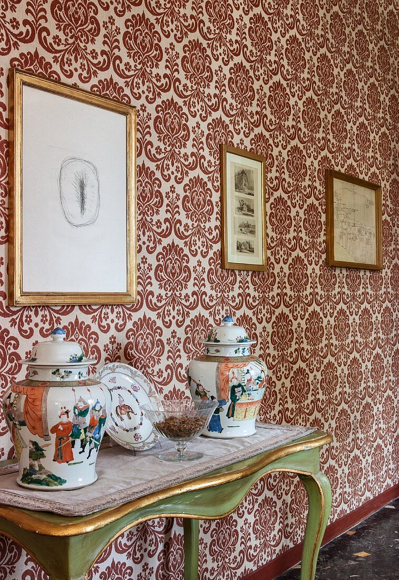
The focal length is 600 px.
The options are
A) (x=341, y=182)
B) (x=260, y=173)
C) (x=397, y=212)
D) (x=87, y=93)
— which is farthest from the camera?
(x=397, y=212)

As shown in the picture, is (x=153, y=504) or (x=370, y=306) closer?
(x=153, y=504)

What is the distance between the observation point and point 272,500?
281 centimetres

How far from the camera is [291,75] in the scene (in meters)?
3.05

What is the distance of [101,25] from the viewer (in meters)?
2.03

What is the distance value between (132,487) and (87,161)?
106cm

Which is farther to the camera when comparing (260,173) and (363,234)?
(363,234)

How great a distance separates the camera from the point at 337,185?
3404 millimetres

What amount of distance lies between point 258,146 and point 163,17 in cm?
76

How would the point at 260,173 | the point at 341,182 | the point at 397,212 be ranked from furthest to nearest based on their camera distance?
the point at 397,212, the point at 341,182, the point at 260,173

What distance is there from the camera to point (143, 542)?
2105mm

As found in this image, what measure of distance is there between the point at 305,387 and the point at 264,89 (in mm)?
1485

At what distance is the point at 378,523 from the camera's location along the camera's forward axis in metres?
3.52

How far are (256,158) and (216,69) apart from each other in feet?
1.44

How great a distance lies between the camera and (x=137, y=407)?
1.81m

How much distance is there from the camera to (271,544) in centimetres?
279

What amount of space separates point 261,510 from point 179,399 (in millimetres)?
962

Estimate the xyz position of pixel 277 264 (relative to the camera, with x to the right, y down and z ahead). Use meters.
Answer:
(0.38, -0.12, 2.91)

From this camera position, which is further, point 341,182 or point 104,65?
point 341,182

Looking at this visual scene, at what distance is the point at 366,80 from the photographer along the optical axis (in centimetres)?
377

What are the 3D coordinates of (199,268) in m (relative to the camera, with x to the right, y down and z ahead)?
(0.00, -0.09, 2.42)

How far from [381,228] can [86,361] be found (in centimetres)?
286

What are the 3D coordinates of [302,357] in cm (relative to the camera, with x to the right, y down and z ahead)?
(53, 34, 308)
